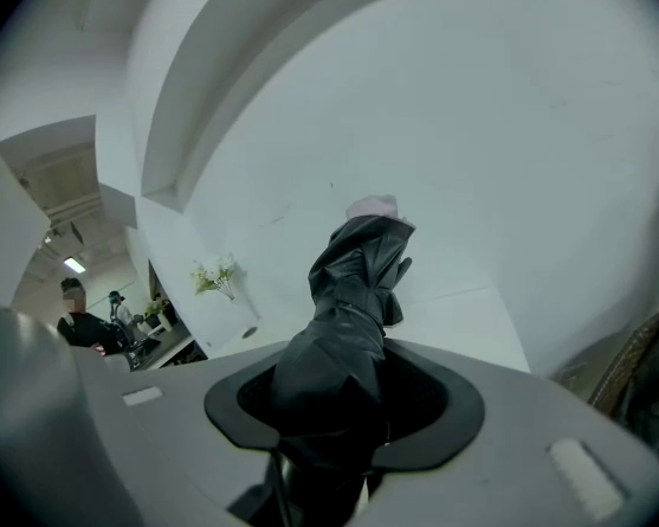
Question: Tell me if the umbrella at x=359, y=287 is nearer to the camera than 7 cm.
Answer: no

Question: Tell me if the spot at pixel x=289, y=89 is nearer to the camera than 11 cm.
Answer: no

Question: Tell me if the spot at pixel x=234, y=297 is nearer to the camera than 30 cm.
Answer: no

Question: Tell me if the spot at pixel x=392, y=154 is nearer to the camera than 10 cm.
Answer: no

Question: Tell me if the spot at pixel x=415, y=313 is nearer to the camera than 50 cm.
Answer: yes

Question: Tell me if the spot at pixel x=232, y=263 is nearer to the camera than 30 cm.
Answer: no

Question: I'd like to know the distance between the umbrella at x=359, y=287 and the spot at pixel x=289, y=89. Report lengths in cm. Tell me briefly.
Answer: Best guess: 40.6 cm.

